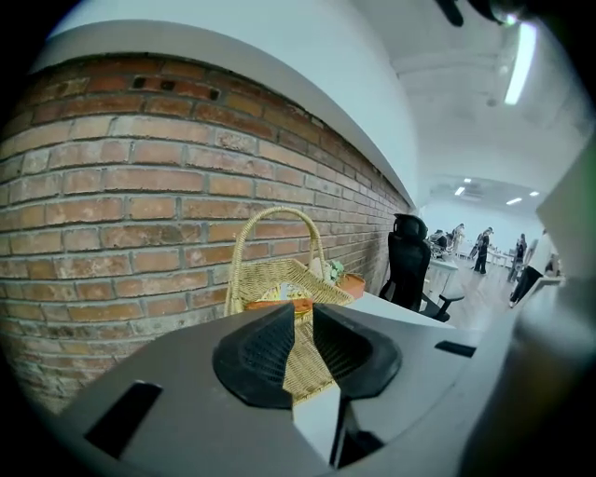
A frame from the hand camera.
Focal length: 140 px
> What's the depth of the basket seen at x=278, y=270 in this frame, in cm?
around 32.0 cm
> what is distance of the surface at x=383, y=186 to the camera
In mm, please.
around 1026 mm
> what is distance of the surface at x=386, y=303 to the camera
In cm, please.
around 51.9 cm
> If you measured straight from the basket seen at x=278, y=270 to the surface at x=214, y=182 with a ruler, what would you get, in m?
around 0.260 m
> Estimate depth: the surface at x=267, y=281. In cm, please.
around 29.2 cm
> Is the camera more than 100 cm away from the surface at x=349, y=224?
no
